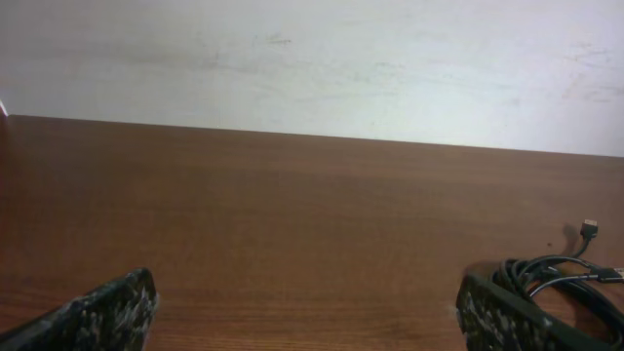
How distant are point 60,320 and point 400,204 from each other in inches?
16.56

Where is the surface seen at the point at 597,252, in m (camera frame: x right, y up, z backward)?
(0.353, -0.094, -0.390)

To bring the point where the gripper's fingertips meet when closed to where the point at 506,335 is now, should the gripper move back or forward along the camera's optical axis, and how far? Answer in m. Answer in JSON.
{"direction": "back", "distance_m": 0.020}

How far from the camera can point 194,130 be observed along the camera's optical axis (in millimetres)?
603

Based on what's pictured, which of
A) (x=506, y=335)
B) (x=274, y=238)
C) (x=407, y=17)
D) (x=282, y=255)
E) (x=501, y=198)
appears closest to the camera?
(x=506, y=335)

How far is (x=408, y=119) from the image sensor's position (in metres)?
0.613

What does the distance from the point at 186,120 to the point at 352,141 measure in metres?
0.322

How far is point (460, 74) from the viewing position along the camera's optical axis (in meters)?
0.572

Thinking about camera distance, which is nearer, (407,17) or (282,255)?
(282,255)

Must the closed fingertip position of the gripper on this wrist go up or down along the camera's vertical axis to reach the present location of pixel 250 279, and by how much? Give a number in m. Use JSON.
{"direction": "down", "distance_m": 0.068}

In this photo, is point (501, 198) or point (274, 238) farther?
point (501, 198)

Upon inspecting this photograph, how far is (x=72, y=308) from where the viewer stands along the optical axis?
0.067 metres

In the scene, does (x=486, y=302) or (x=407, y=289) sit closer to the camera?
(x=486, y=302)

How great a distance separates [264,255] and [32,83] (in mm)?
566

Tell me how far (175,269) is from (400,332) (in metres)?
0.221

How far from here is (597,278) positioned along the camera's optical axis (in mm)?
337

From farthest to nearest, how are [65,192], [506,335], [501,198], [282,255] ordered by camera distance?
[501,198]
[65,192]
[282,255]
[506,335]

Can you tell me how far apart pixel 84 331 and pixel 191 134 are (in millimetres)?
565

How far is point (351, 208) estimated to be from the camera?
1.402 feet

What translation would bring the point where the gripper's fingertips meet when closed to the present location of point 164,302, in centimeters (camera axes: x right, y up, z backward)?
(-13.2, -7.9, -18.6)

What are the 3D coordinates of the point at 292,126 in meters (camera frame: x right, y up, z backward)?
(-0.040, 0.097, -0.617)

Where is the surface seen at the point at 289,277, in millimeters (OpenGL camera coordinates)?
(-24, -102, -318)

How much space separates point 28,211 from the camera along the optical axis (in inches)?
14.53

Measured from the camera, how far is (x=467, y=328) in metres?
0.092

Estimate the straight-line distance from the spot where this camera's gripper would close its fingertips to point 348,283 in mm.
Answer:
237

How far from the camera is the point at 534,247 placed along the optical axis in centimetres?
38.7

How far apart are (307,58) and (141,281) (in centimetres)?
52.5
